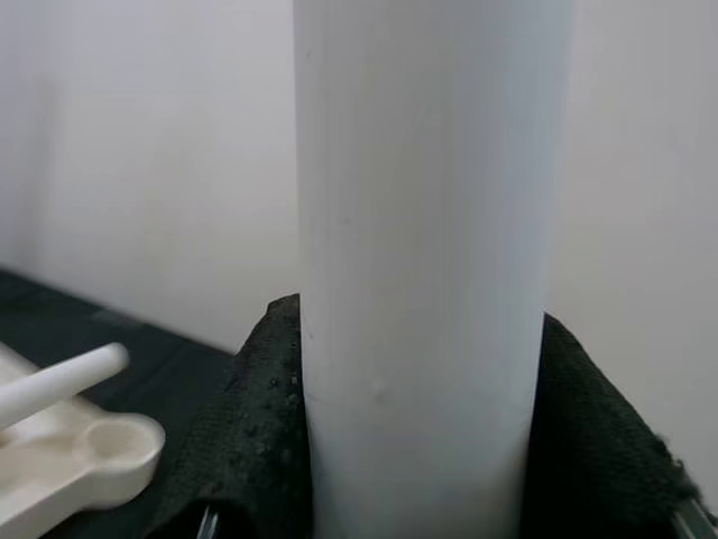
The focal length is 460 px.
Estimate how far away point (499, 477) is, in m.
0.062
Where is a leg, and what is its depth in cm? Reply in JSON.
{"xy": [426, 282], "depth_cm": 5.5}
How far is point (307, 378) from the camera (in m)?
0.065
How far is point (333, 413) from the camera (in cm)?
6.1
